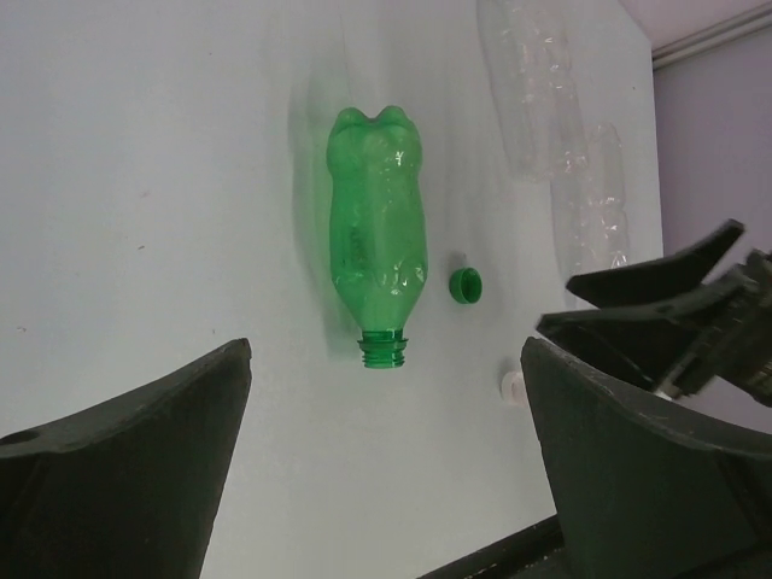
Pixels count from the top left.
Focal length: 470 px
[request] Is the green cap at pixel column 465, row 280 on the left or right of the gripper as seen in the photo?
[reply] right
[request] In the left-right direction, how far is the green bottle at pixel column 379, row 259 from the fingers? Use cm. Digits only. Positive means right.
[reply] -0.4
[request] Depth reading at the green bottle at pixel column 379, row 259? Use cm. Digits only.
[reply] 28.0
[request] How far must you still advance to be level with the green cap at pixel column 465, row 280? Use cm. Digits only.
[reply] 17.6
